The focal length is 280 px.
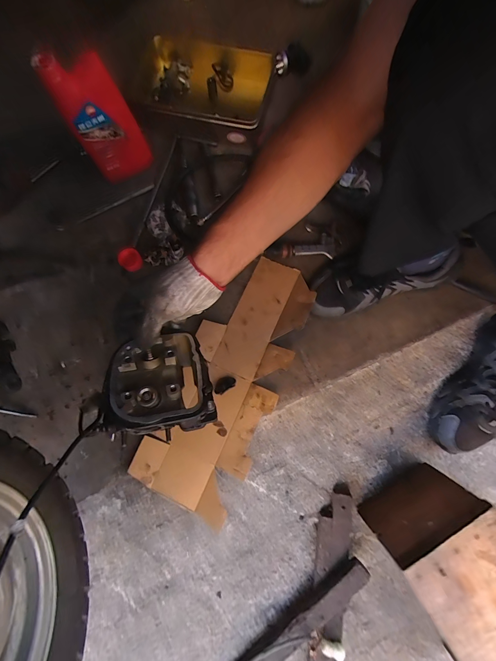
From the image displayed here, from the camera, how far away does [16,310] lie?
1.933 feet

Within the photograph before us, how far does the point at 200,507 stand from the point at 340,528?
253 mm

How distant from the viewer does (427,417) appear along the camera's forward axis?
1.785 ft

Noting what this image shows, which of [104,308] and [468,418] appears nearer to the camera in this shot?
[468,418]

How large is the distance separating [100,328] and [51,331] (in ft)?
0.336

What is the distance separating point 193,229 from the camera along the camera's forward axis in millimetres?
625

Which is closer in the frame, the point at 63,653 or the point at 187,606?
the point at 63,653

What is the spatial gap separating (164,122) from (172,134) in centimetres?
3.0

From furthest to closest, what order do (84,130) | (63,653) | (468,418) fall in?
(84,130), (468,418), (63,653)

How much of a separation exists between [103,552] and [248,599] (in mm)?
278

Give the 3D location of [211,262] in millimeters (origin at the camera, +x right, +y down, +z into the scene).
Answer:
(-41, -76, 312)

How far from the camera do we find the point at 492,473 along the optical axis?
53.5 centimetres

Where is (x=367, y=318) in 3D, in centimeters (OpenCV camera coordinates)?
(23.6, -2.4, 55.4)

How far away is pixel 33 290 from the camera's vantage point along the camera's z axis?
1.951 ft

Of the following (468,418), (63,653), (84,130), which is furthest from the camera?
(84,130)

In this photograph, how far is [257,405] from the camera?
1.736ft

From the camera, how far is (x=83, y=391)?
56.0cm

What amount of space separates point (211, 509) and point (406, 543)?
30.2cm

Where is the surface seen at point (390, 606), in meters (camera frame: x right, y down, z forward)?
(0.264, 0.512, 0.520)

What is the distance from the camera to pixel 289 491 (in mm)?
528

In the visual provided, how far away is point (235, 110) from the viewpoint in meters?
0.819

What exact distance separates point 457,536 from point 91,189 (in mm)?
947

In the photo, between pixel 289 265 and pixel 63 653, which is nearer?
pixel 63 653
